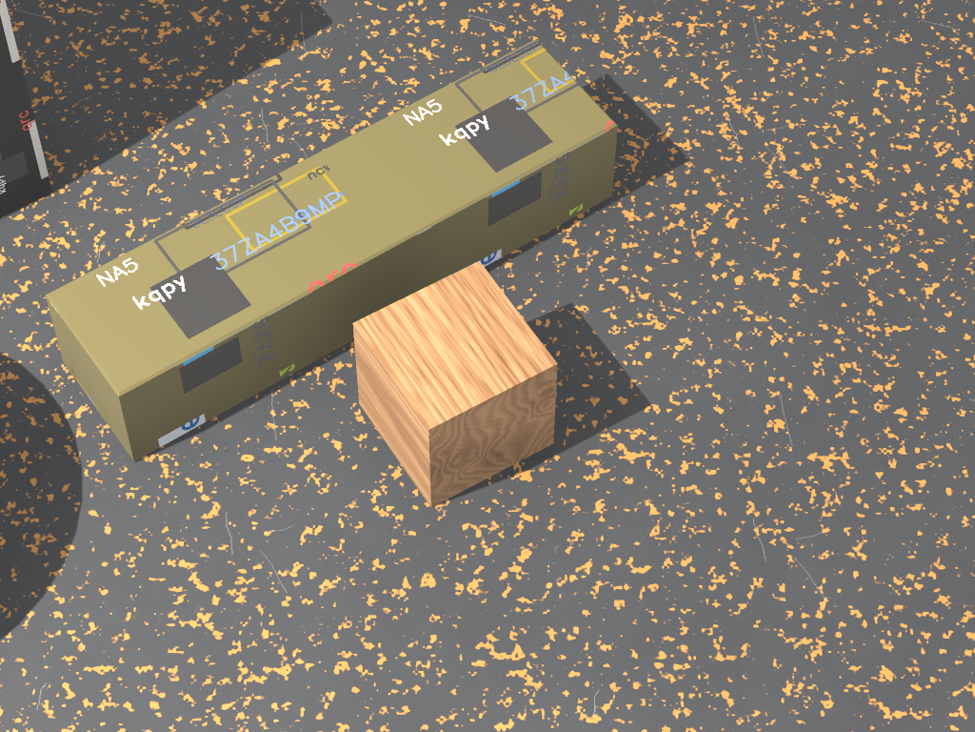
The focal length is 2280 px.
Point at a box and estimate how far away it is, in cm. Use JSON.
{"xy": [331, 246], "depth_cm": 72.1}
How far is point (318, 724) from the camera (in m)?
0.67
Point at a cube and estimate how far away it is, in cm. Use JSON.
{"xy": [455, 382], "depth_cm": 68.5}
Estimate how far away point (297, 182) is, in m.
0.73
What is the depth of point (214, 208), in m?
0.73
